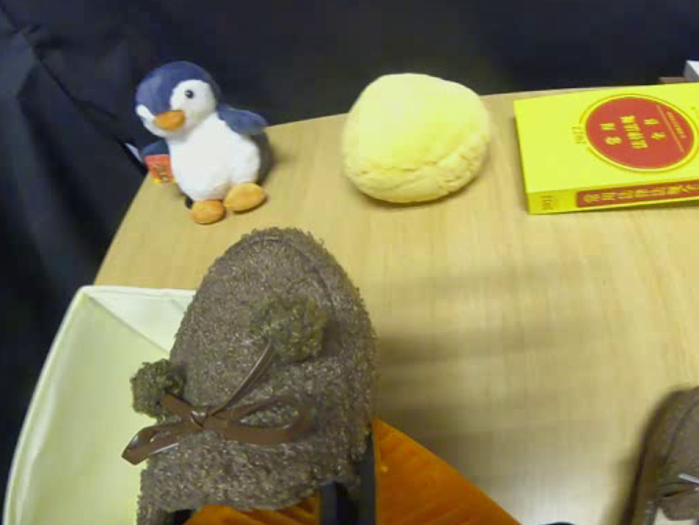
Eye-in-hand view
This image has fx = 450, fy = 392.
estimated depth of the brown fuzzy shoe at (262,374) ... 12.0 cm
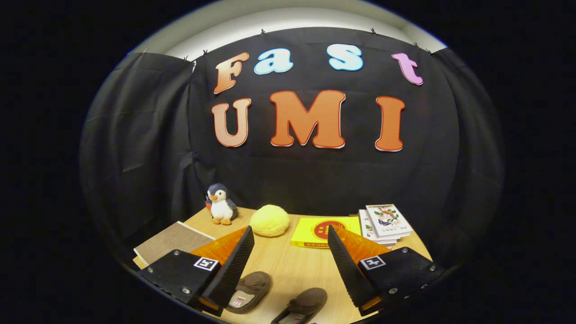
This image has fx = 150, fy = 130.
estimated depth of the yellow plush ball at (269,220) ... 51.5 cm
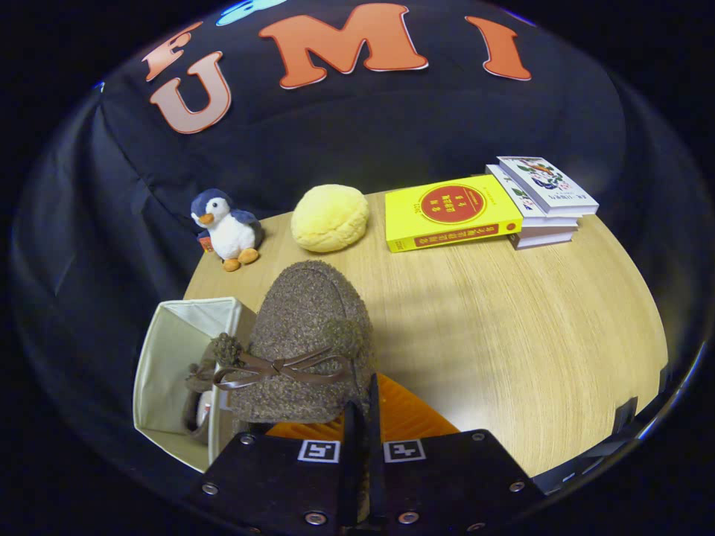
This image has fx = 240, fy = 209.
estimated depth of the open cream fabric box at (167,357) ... 27.6 cm
